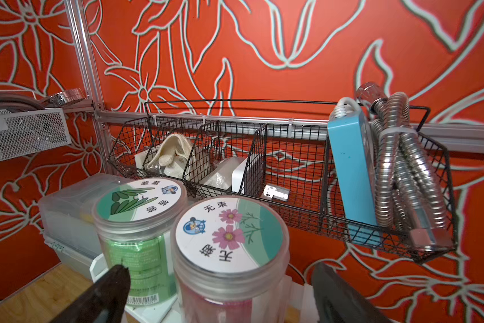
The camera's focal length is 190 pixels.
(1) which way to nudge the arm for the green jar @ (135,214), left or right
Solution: Left!
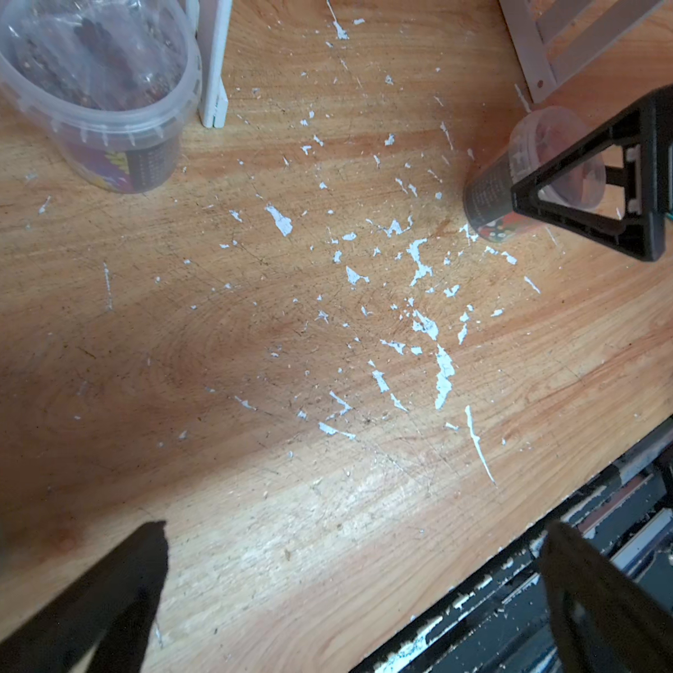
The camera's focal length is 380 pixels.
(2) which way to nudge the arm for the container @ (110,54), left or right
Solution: Left!
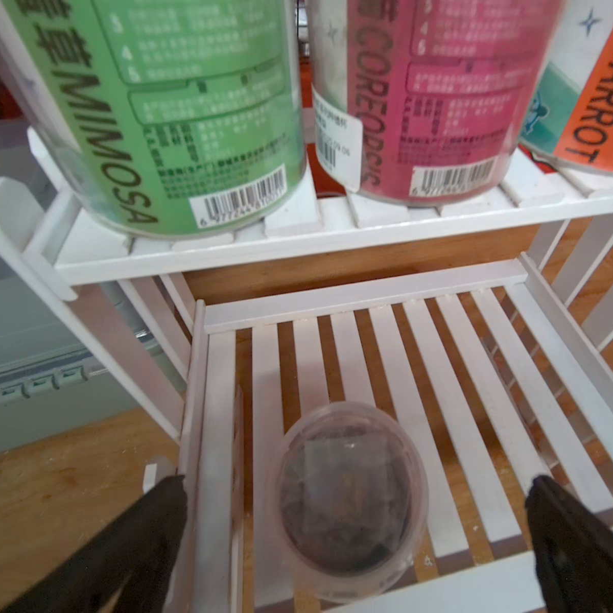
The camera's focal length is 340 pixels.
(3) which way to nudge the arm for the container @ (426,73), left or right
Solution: Right!
